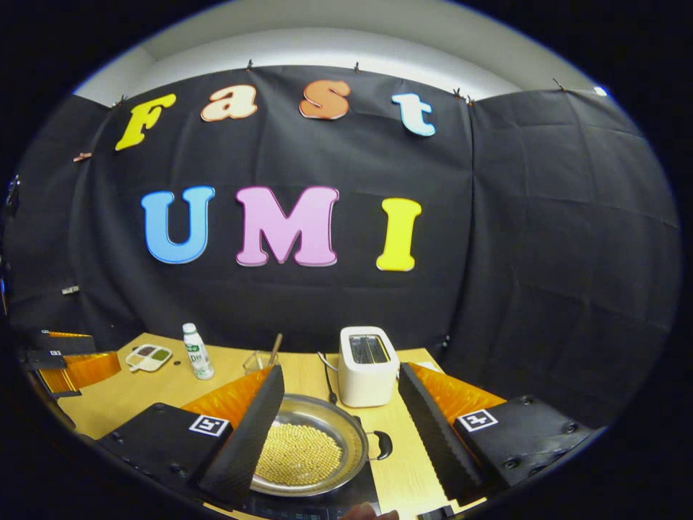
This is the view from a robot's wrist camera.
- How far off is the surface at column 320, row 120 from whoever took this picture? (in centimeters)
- 78.6 cm
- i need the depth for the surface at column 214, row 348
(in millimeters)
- 717 mm
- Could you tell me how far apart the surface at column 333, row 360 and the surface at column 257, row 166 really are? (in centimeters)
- 84.6 cm
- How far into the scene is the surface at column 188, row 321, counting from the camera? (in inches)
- 31.0 in
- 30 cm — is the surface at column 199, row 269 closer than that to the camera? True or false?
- False
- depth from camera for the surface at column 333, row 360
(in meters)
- 0.719 m
